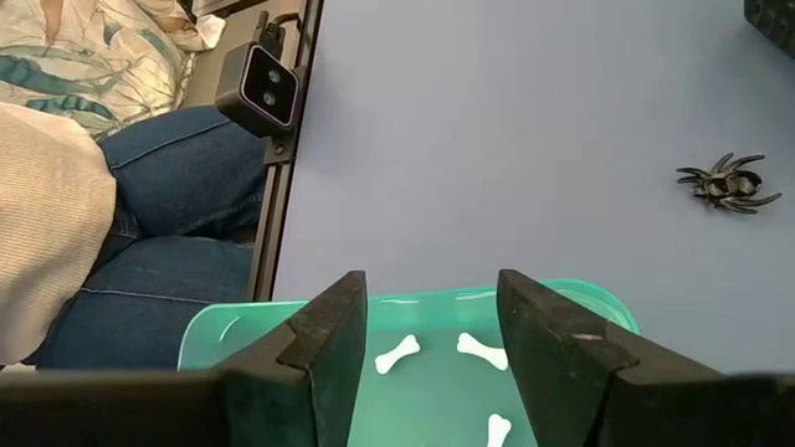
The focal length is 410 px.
**From the camera, which is not to the right of the other, the white bone at 406,348 or the black spider at 727,185?
A) the white bone
B) the black spider**
A

**Which direction, right or left in the image, do you nudge the white bone at 406,348 to move it nearer the black spider at 727,185?
A) left
B) right**
B

